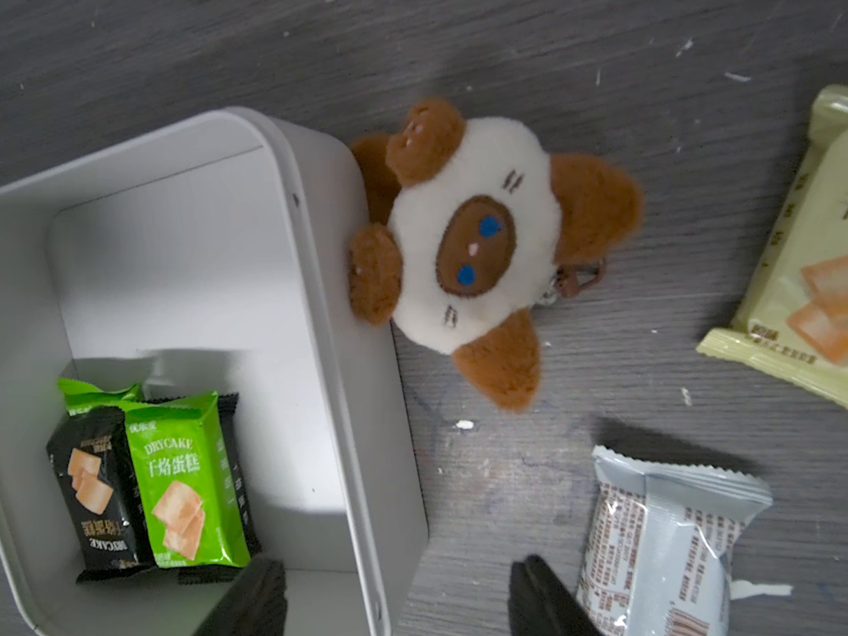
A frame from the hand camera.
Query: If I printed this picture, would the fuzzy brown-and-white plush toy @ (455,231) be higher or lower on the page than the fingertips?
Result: Higher
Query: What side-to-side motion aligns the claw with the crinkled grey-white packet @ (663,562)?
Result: Right by 8.7 cm
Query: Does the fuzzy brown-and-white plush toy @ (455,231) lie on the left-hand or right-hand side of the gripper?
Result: Right
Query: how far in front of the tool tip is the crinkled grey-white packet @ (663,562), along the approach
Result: 4.7 cm
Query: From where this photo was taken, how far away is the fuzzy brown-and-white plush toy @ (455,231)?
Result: 14.5 cm
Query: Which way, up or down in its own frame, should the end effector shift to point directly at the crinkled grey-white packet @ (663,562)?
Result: Down
